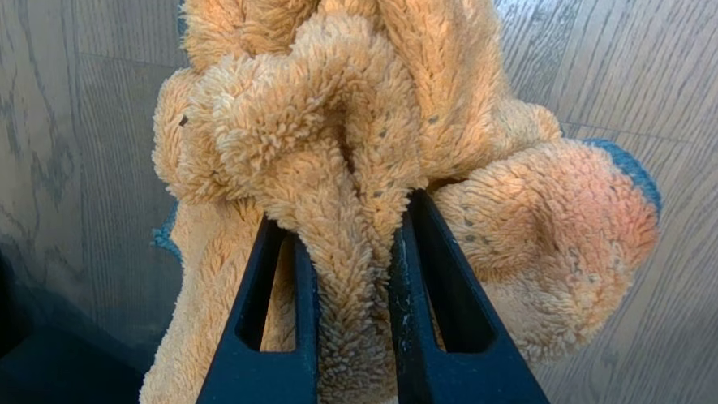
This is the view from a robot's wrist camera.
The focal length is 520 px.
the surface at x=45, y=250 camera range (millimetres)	428
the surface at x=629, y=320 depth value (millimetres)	487
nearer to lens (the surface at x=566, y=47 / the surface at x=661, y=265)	surface at x=566, y=47
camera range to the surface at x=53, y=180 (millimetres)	401
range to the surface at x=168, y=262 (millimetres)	431
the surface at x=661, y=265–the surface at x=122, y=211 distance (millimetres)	454
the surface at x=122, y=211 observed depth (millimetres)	409
